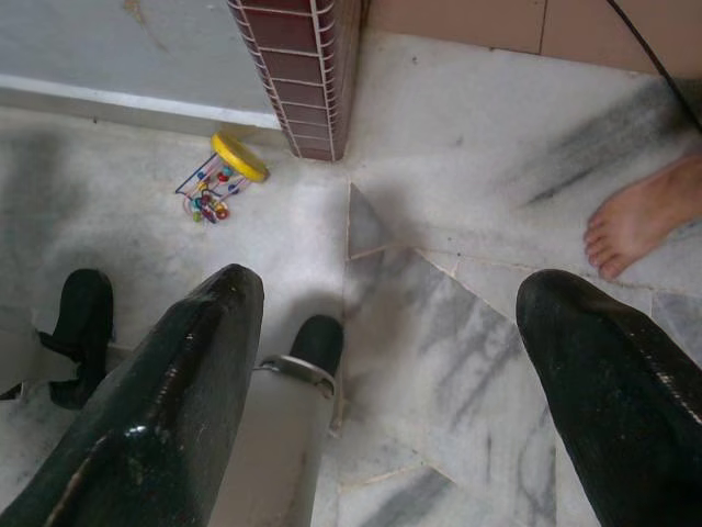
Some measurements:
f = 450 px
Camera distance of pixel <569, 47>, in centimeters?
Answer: Depth: 66.0 centimetres.
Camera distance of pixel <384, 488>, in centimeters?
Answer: Depth: 65.1 centimetres.
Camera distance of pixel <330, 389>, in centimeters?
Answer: Depth: 33.5 centimetres.
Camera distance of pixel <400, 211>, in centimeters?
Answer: Depth: 66.9 centimetres.
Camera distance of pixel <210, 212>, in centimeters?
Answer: Depth: 65.8 centimetres.
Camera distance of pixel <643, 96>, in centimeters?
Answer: Depth: 67.3 centimetres.
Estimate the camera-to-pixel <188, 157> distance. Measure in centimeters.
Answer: Its depth is about 66.9 centimetres.
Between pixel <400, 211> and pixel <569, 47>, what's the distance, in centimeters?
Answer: Best guess: 35.2 centimetres.
